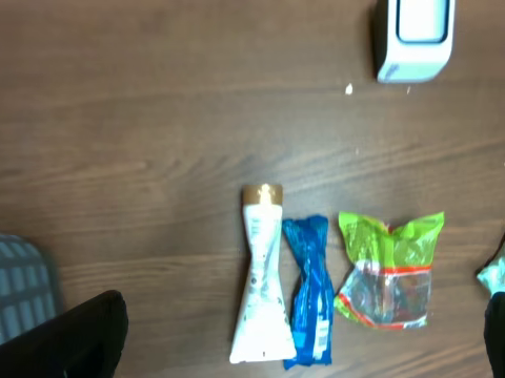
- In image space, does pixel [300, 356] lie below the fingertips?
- Yes.
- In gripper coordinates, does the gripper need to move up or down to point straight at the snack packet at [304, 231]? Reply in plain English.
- For pointing at the snack packet at [304, 231], the required vertical shift in the end effector's frame is down.
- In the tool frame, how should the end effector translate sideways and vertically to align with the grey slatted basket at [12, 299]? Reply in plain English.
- The sideways and vertical offset from the gripper's axis to the grey slatted basket at [12, 299] is 25.0 centimeters to the left and 14.3 centimeters down.
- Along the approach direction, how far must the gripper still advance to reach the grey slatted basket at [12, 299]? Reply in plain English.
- The forward distance from the fingertips along the tool axis to the grey slatted basket is 15.1 centimeters.
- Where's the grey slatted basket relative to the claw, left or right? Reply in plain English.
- Horizontally, the grey slatted basket is offset from the gripper to the left.
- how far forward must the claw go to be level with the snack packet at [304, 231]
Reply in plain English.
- The along-axis distance from the fingertips to the snack packet at [304, 231] works out to 28.9 centimeters.
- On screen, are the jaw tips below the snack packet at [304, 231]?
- Yes.
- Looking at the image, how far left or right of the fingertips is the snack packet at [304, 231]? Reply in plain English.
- Laterally, the snack packet at [304, 231] lies away from the gripper tips by 0.5 centimeters to the right.
